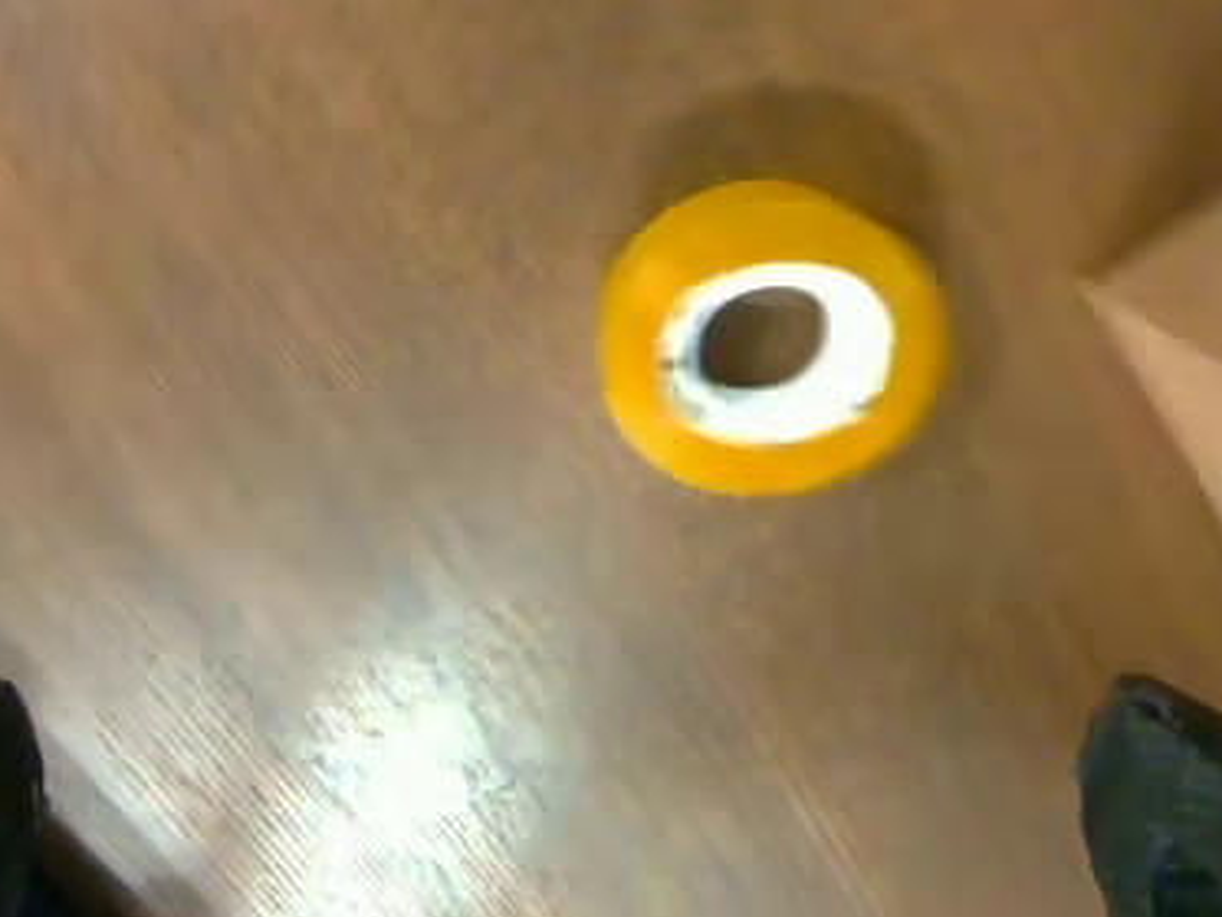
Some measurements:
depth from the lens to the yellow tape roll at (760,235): 6.9 inches.
